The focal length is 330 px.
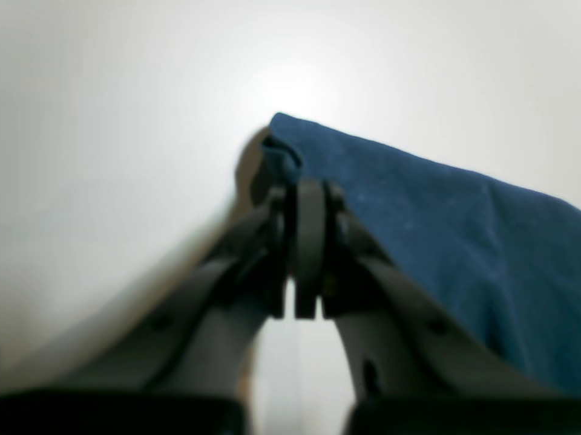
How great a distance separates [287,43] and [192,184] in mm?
78

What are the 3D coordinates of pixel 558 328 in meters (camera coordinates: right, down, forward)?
(0.156, 0.065, 0.185)

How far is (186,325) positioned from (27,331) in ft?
0.30

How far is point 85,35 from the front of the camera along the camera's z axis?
0.13 metres

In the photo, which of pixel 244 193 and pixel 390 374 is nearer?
pixel 390 374

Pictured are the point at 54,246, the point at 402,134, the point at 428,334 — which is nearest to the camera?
the point at 428,334

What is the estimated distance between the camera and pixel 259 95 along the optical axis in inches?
5.66

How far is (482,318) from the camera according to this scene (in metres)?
0.17

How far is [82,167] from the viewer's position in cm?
12.2

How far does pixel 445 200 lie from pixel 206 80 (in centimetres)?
12.7

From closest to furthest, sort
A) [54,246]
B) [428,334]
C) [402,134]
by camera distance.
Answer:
[428,334], [54,246], [402,134]

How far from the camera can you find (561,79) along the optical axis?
20.6 cm

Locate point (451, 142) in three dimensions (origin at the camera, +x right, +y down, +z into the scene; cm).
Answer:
(8.6, -4.0, 17.5)

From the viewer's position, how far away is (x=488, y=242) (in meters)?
0.17

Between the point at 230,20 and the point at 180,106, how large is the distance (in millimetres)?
46

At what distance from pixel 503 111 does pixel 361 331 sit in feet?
0.58

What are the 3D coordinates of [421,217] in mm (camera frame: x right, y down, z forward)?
(65, 0, 162)

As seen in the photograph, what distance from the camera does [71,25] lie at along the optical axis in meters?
0.12

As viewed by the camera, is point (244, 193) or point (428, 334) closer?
point (428, 334)

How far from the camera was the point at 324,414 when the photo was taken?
0.497ft

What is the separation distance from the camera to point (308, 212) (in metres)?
0.10

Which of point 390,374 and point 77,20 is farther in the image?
point 77,20

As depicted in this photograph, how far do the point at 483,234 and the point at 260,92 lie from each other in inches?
5.23
